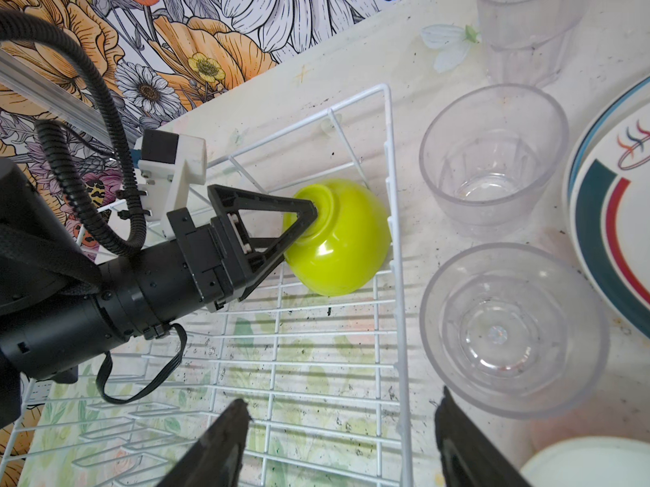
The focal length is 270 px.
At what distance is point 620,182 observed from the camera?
0.17m

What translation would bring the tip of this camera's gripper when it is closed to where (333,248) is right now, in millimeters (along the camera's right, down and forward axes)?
(3, -50, 139)

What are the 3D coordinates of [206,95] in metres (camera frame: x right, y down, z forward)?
(-0.250, -0.295, 0.618)

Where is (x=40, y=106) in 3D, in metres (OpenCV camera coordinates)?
(-0.608, -0.275, 0.642)

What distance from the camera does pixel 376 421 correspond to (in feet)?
0.75

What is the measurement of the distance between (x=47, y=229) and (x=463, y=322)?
0.922 feet

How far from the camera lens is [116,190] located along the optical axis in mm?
745

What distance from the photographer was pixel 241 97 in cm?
53.8

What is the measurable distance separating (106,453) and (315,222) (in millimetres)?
462

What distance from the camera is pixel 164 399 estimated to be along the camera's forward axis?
0.37 m

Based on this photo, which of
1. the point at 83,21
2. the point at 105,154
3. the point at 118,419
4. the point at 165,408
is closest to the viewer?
the point at 165,408

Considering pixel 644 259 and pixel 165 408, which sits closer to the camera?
pixel 644 259

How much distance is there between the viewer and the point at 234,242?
17.9 centimetres

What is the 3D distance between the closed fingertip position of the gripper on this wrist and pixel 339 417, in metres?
0.18

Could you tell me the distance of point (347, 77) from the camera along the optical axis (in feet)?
1.32

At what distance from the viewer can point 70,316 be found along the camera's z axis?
0.17 meters

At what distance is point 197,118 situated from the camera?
1.982 feet

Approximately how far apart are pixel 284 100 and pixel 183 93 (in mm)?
298

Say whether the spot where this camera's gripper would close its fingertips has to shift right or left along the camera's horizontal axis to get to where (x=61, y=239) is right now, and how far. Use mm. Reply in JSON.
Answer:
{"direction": "left", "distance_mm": 152}

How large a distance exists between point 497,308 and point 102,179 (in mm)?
883

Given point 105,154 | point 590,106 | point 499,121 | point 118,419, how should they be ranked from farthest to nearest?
point 105,154 → point 118,419 → point 590,106 → point 499,121

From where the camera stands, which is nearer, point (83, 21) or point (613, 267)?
point (613, 267)

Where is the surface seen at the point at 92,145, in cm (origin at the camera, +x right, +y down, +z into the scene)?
(-56.4, -22.3, 71.6)

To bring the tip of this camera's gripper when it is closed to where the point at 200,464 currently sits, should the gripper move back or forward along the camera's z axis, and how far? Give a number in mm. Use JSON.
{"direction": "back", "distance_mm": 26}

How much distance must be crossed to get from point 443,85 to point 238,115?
1.194ft

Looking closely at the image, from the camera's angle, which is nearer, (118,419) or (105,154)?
(118,419)

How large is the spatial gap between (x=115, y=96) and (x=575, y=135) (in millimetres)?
831
